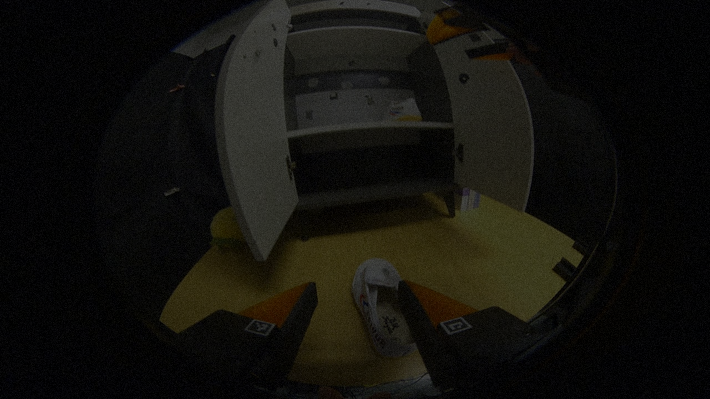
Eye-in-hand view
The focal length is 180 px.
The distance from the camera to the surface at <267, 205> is 26 centimeters.
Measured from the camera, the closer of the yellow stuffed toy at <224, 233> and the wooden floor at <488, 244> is the wooden floor.
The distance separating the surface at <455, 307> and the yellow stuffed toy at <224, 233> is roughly 59 centimeters.
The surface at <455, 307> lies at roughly 9 centimeters from the camera.
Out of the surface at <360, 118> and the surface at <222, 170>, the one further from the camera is the surface at <360, 118>.
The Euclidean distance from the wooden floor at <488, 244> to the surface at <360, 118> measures 66 centimeters.
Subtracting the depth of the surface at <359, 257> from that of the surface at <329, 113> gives 21 centimeters.
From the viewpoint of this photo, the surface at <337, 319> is 24 centimeters away.
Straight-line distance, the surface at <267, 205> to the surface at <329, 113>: 53 centimeters.
